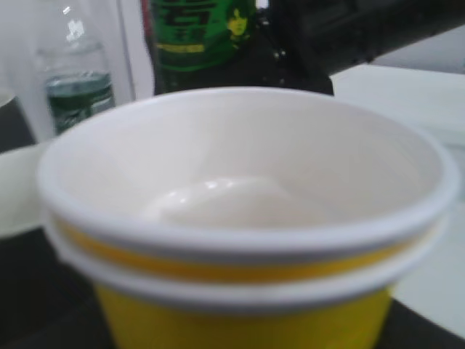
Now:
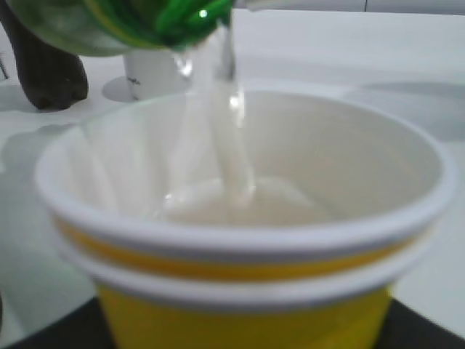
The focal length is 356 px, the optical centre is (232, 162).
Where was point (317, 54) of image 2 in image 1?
[414, 111]
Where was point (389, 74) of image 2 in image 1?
out of view
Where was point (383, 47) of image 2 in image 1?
out of view
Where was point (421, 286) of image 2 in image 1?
out of view
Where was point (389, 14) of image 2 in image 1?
out of view
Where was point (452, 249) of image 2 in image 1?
out of view
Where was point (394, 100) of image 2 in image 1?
out of view
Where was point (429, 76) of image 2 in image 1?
out of view
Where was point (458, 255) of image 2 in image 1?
out of view
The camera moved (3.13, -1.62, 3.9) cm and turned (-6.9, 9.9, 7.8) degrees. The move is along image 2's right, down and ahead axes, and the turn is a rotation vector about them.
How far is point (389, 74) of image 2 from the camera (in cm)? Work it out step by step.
Same point in image 1: out of view, so can't triangulate
Depth ≈ 39.1 cm
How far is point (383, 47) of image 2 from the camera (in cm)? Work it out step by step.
Same point in image 1: out of view, so can't triangulate
Depth ≈ 46.0 cm
